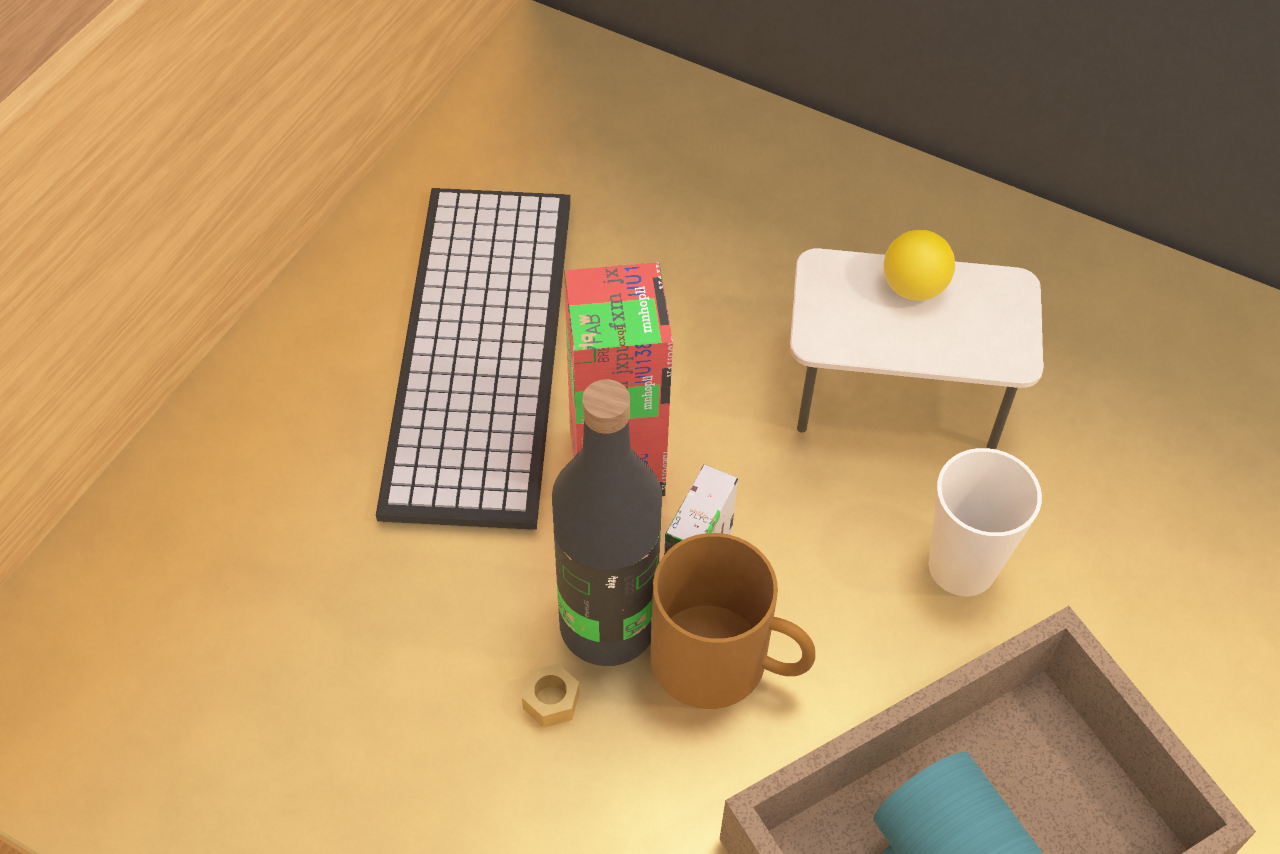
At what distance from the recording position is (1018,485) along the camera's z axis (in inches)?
48.18

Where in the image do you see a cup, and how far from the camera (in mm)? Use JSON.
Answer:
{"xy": [982, 505], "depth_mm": 1265}

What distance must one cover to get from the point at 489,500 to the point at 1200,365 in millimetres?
633

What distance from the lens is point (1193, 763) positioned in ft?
3.67

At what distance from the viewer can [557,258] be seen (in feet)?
4.75

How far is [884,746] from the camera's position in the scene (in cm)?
115.5

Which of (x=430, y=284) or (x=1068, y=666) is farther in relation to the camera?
(x=430, y=284)

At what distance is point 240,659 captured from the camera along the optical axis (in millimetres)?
1235

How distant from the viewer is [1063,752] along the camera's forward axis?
1.20 meters

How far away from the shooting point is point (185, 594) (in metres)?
1.27

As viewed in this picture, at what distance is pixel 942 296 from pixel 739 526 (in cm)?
25.0

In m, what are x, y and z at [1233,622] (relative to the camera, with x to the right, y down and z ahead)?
(0.467, 0.154, 1.265)

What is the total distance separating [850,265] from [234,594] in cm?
56.3

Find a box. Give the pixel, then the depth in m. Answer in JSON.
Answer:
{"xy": [622, 351], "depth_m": 1.154}

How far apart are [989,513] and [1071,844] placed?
0.26 m

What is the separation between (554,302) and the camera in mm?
1420

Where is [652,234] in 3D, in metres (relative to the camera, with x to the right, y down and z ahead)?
(0.012, -0.178, 1.486)

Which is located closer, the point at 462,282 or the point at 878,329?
the point at 878,329
